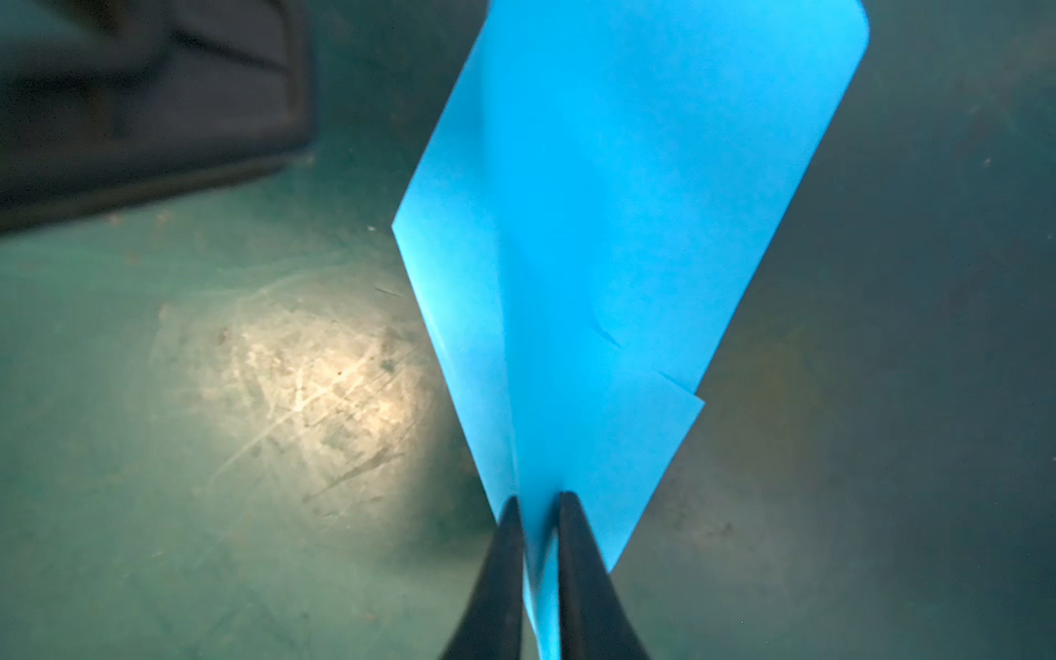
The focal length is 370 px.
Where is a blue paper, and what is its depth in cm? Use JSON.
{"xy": [632, 125], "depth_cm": 10.4}
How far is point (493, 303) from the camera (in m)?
0.10
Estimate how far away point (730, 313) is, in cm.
11.4
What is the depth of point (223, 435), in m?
0.10
